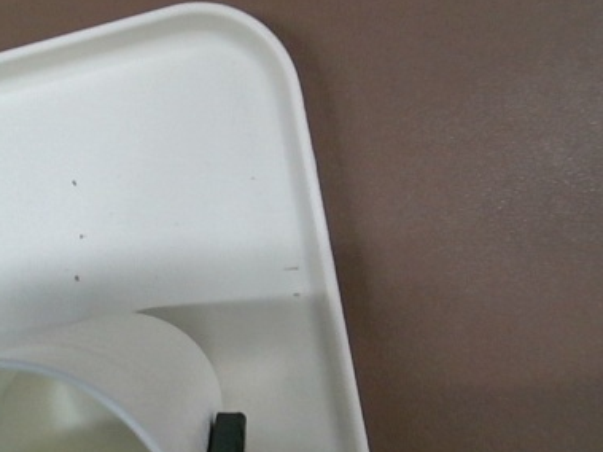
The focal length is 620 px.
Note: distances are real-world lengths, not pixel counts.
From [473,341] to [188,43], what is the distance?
0.128 m

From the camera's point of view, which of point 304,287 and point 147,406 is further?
point 304,287

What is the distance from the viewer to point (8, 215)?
20.2 cm

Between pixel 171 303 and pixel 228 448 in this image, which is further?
pixel 171 303

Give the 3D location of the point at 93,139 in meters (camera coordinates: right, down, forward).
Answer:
(-0.069, -0.029, 0.199)

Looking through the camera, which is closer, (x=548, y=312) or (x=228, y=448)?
(x=228, y=448)

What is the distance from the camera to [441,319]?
7.53 inches

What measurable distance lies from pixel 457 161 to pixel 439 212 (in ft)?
0.054

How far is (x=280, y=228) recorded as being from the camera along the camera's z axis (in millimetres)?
193

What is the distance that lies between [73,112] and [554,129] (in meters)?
0.151

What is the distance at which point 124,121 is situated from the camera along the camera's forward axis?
0.649 ft

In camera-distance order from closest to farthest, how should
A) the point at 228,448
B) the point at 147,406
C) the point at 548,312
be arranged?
the point at 147,406 < the point at 228,448 < the point at 548,312

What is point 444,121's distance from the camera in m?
0.192

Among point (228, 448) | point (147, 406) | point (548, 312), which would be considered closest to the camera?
point (147, 406)

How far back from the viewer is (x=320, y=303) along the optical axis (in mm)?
192

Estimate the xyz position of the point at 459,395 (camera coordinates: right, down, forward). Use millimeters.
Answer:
(47, 51, 191)

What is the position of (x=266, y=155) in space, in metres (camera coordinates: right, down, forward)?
(-0.011, -0.022, 0.193)

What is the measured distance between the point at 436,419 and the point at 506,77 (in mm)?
106

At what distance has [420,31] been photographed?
0.633ft

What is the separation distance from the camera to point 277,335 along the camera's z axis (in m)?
0.193

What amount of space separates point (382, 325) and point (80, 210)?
10.5 cm

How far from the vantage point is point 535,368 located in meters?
0.189

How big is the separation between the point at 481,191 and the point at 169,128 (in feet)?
0.325
